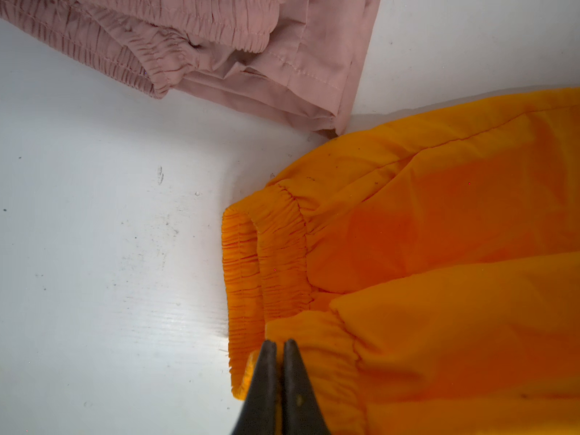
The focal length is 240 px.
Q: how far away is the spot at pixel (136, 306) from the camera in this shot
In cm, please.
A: 19.6 cm
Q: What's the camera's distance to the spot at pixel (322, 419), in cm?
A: 6.2 cm
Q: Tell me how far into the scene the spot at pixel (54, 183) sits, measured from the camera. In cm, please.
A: 17.0 cm
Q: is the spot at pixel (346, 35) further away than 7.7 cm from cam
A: yes
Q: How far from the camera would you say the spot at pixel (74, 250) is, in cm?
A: 17.9 cm
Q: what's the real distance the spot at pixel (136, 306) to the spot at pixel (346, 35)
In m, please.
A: 0.260 m
